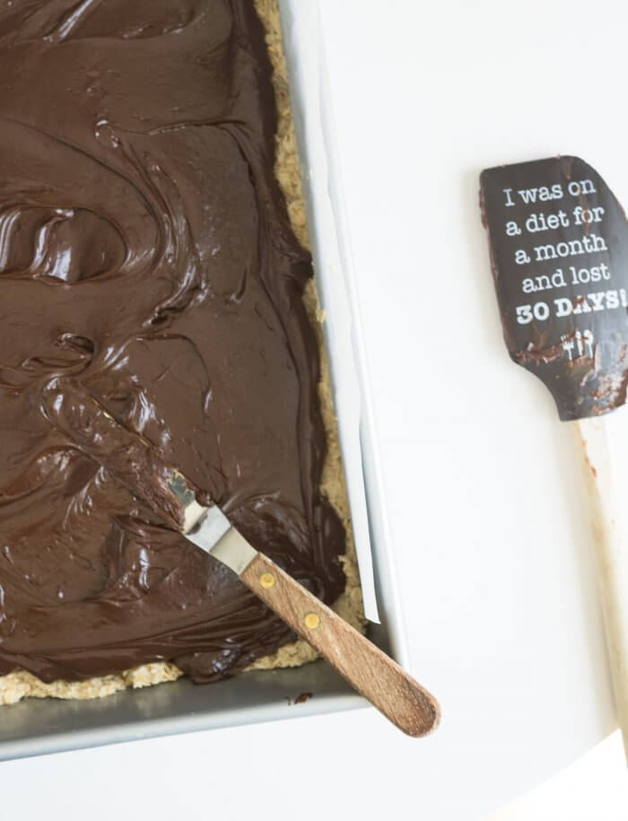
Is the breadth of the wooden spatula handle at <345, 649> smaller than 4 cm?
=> yes
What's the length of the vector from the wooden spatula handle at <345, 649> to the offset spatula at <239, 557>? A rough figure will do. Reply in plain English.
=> The Euclidean distance from the wooden spatula handle at <345, 649> to the offset spatula at <239, 557> measures 6 cm.
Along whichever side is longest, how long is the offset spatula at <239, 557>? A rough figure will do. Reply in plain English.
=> The length of the offset spatula at <239, 557> is about 21 cm.
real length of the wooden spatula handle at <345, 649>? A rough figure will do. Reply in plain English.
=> A ruler laid along the wooden spatula handle at <345, 649> would read about 10 cm.
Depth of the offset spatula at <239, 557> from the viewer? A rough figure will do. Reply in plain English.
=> In this image, the depth of the offset spatula at <239, 557> is roughly 51 cm.
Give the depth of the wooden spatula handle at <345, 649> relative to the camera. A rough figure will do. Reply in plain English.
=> The distance from the camera to the wooden spatula handle at <345, 649> comes out to 49 cm.
